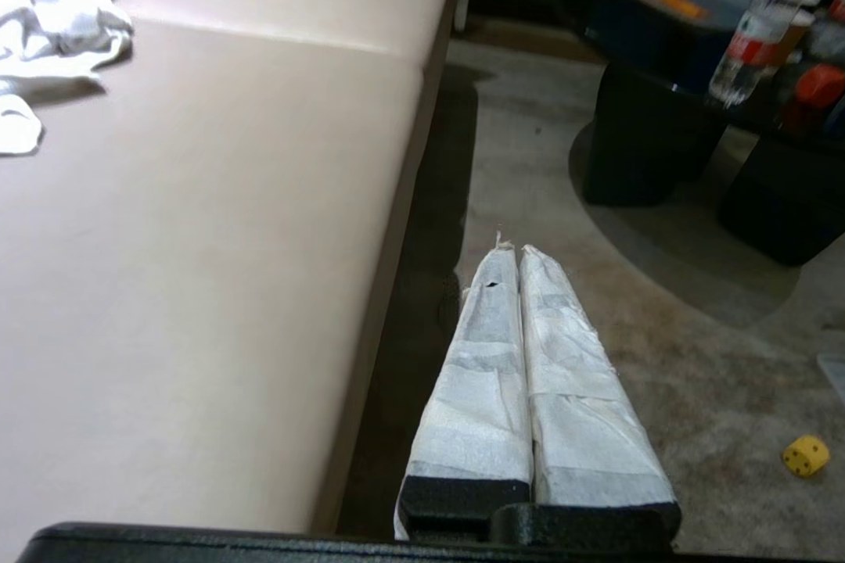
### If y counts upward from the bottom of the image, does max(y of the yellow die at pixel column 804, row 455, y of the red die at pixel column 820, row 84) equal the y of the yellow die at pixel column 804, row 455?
no

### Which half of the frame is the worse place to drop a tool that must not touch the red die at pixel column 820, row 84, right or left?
right

